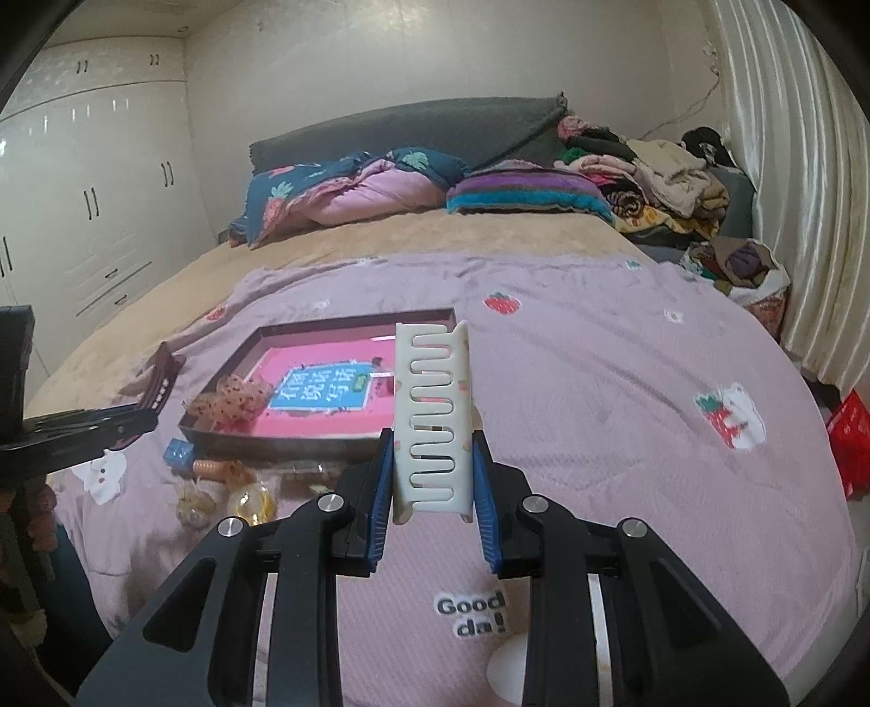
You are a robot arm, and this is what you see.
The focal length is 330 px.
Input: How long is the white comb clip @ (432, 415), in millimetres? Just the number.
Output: 65
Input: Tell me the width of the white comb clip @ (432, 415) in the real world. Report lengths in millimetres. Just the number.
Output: 26
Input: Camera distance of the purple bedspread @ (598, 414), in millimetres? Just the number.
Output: 292
